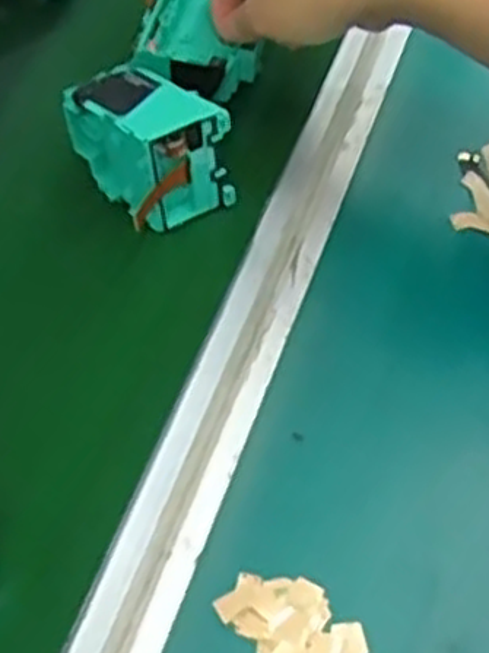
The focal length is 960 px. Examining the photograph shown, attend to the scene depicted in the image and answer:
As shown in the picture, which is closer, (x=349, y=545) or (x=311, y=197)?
(x=349, y=545)

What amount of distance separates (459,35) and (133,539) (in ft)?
0.887

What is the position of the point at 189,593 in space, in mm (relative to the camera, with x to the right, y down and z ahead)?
(-23, 113, 416)

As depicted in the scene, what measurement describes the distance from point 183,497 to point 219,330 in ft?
0.288

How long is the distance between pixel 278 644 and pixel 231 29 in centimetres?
32.2

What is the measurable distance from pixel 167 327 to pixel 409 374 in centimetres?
12.6

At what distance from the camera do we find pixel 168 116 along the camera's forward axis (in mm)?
462

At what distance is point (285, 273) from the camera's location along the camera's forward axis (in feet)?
1.639

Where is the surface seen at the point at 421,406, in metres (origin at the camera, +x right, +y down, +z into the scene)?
(0.085, 0.038, 0.458)

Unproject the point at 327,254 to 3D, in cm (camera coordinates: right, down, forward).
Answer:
(4.4, -3.8, 50.5)

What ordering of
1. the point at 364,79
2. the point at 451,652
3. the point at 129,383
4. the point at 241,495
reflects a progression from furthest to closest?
the point at 364,79 > the point at 129,383 > the point at 241,495 > the point at 451,652

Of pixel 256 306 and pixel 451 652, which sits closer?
pixel 451 652

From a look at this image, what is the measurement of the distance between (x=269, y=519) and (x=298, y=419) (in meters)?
0.051

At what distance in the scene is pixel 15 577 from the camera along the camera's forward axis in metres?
0.435

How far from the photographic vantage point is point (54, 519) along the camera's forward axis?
450mm

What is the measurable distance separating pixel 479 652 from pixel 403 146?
0.278m

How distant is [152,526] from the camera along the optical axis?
0.431 m

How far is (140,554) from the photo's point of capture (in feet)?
1.392

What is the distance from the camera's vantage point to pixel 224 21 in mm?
533

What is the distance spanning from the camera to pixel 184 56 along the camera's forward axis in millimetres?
532

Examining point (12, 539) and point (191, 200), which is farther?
point (191, 200)

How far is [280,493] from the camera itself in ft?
1.433

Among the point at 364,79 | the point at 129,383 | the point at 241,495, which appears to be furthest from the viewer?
the point at 364,79
